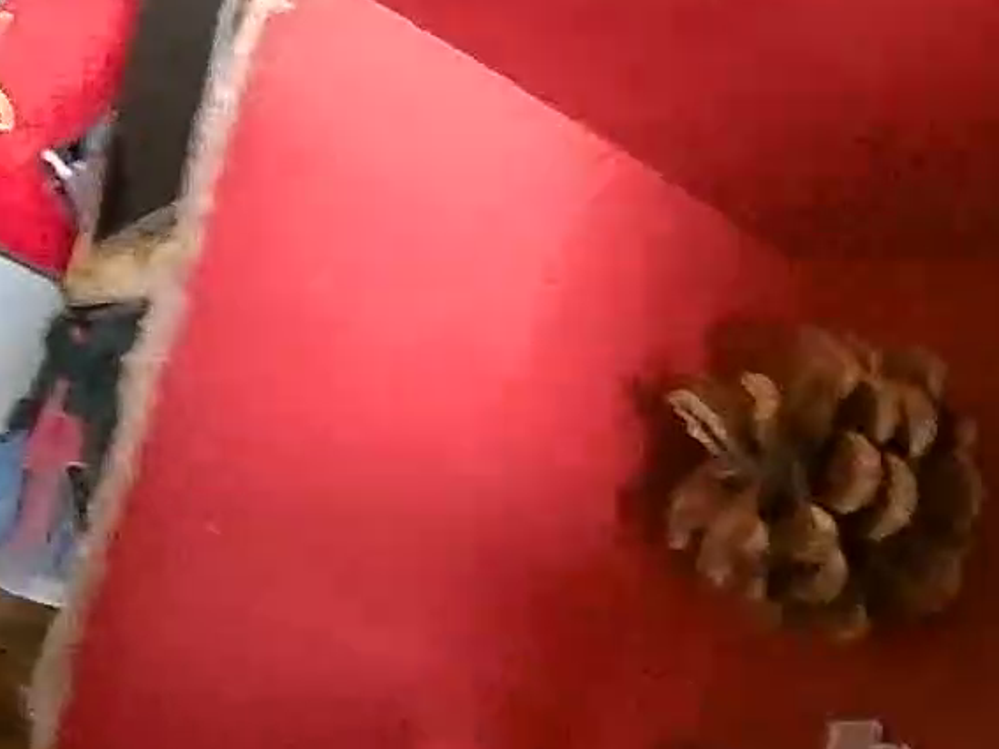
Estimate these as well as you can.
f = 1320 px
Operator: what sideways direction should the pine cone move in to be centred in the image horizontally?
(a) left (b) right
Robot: a
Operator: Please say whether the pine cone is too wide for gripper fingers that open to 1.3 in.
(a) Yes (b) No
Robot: a
